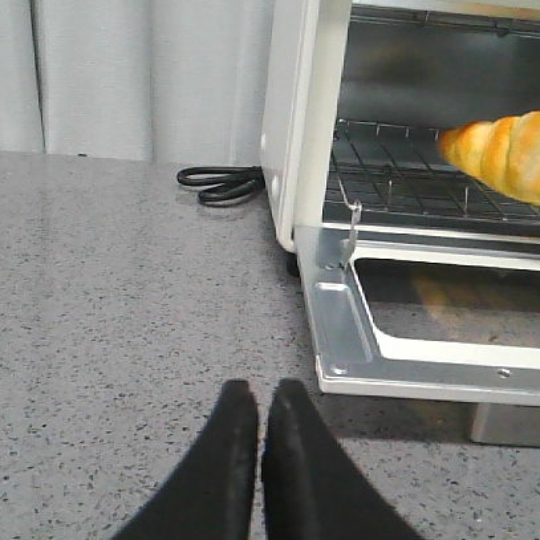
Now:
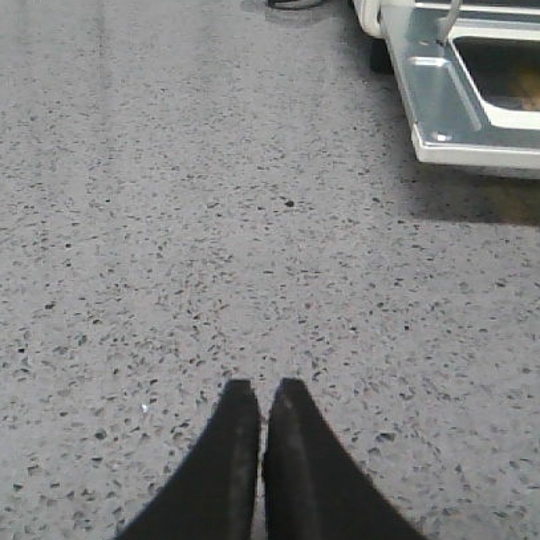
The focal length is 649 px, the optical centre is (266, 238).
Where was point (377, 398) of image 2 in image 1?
out of view
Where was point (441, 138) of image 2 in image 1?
[338, 371]
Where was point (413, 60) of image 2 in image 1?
[319, 285]
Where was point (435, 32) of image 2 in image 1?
[339, 254]
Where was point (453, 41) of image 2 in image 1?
[353, 263]
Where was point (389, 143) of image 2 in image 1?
[301, 354]
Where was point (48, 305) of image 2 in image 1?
out of view
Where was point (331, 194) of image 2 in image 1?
hidden
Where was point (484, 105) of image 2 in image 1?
[376, 333]
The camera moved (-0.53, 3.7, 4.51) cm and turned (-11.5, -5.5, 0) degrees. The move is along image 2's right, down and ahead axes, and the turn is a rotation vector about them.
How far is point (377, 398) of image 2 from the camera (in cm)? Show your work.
Same point in image 1: out of view, so can't triangulate
Depth by eye ≈ 18.0 cm
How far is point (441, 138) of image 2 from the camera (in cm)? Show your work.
Same point in image 1: (338, 371)
Lens distortion: small
Without the rotation = (338, 371) rotated by (11.5, 5.5, 0) degrees = (400, 240)
Shift in y = 240 - 138 = 102 px
Pixels from centre = 240 - 238 = 2 px
Depth = (focal length · move down - pixels from centre · move ahead) / shift = (649 · 3.7 - 2 · 4.51) / 102 = (2401.3 - 9.02) / 102 = 2392.28 / 102 = 23.5 cm
